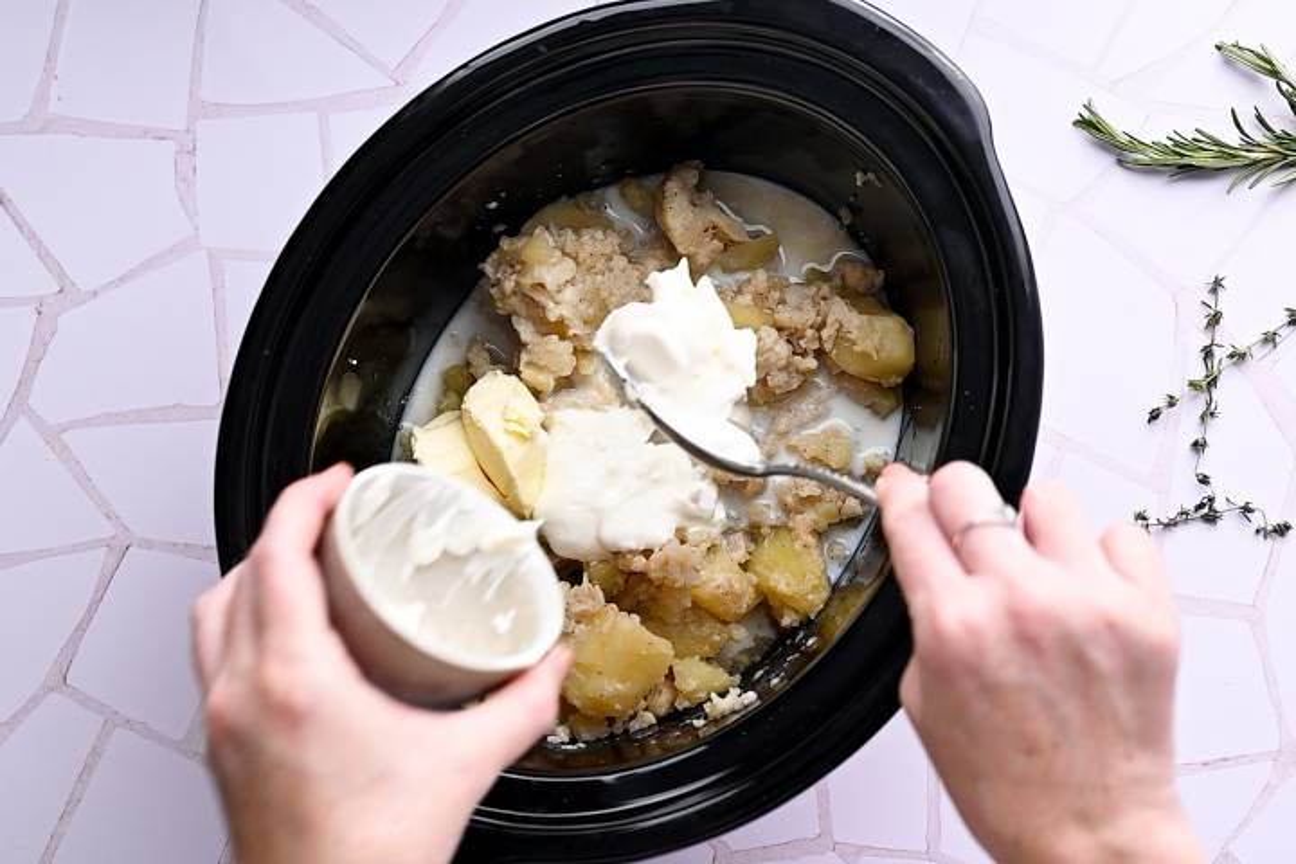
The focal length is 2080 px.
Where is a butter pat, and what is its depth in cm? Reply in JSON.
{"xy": [506, 438], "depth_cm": 81.8}
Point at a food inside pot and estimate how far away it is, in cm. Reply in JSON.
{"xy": [636, 486], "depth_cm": 81.5}
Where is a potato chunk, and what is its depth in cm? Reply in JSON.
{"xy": [614, 665], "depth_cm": 80.7}
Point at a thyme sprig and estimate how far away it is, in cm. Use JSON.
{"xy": [1210, 413], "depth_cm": 86.2}
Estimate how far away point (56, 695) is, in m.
0.878
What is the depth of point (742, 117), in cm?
83.1
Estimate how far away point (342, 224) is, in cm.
79.6
